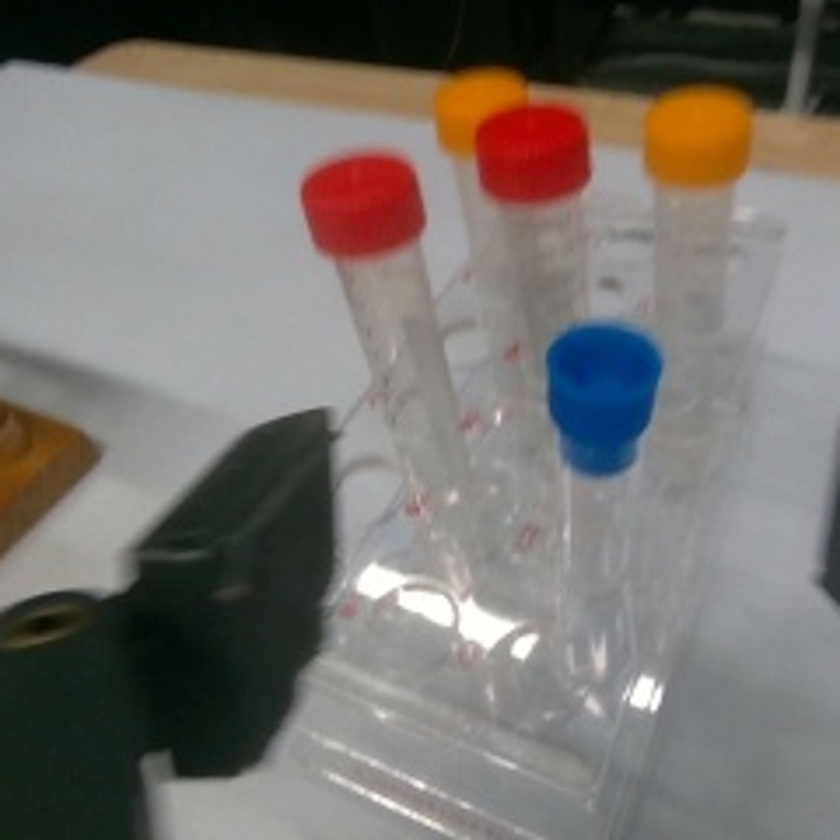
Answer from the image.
Would light from a torch held at the blue cap located at [603, 355] have to travel right or left across the picture to reach the red cap located at [362, 190]?
Answer:
left
Filling the blank in 'the red cap located at [362, 190] is to the ___ of the blue cap located at [603, 355]', which word makes it true, right or left?
Answer:
left
